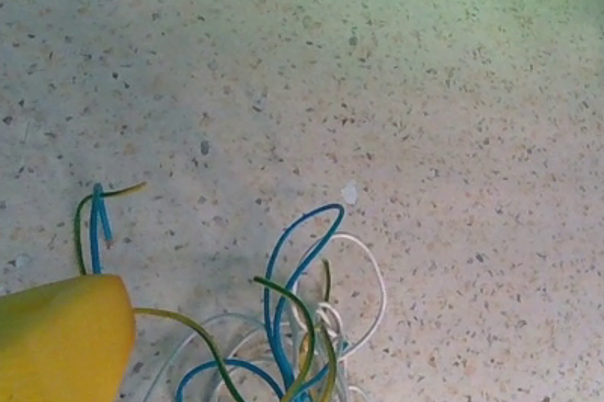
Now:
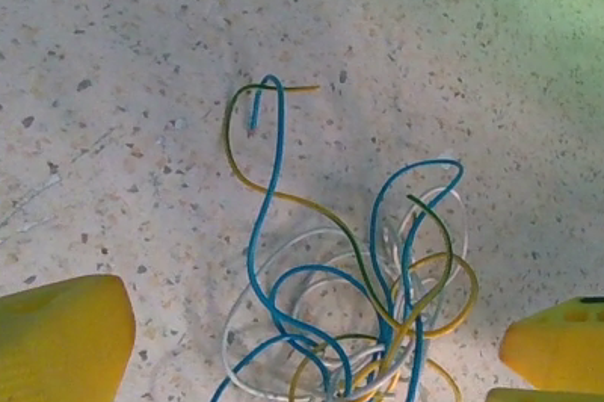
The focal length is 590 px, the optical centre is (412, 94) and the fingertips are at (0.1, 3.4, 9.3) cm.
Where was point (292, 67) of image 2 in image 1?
[141, 157]
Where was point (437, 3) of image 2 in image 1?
[296, 34]
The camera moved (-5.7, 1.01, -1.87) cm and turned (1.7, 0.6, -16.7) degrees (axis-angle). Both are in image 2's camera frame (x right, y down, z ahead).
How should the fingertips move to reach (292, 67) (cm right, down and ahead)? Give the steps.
Match in image 1: (141, 157)
Lens distortion: small
Corrected for the turn = (141, 157) rotated by (-1.7, -0.6, 16.7) degrees = (124, 93)
Shift in x = 124 − 292 = -168 px
Pixels from centre = 124 − 412 = -288 px
Depth = (focal length × move right − pixels from centre × move ahead) / shift = (590 × (-5.7) − (-288) × (-1.87)) / (-168) = (-3363 − 538.56) / (-168) = -3901.56 / (-168) = 23.2 cm
Right of the camera = (x − centre x) × depth / focal length = (292 − 412) × 23.2 / 590 = -4.7 cm
Down from the camera = (y − centre y) × depth / focal length = (67 − 94) × 23.2 / 590 = -1.1 cm
Offset = (right, down, depth) − fingertips = (-4.7, -1.1, 23.2) − (0.1, 3.4, 9.3) = (-4.8, -4.5, 13.9) cm
Is that point where the fingertips would close? no
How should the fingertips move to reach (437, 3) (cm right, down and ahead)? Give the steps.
Match in image 1: (296, 34)
Lens distortion: small
Corrected for the turn = (296, 34) rotated by (-1.7, -0.6, 16.7) degrees = (310, 20)
Shift in x = 310 − 437 = -127 px
Pixels from centre = 310 − 412 = -102 px
Depth = (focal length × move right − pixels from centre × move ahead) / shift = (590 × (-5.7) − (-102) × (-1.87)) / (-127) = (-3363 − 190.74) / (-127) = -3553.74 / (-127) = 28.0 cm
Right of the camera = (x − centre x) × depth / focal length = (437 − 412) × 28.0 / 590 = 1.2 cm
Down from the camera = (y − centre y) × depth / focal length = (3 − 94) × 28.0 / 590 = -4.3 cm
Offset = (right, down, depth) − fingertips = (1.2, -4.3, 28.0) − (0.1, 3.4, 9.3) = (1.1, -7.7, 18.7) cm
Is that point where the fingertips would close? no
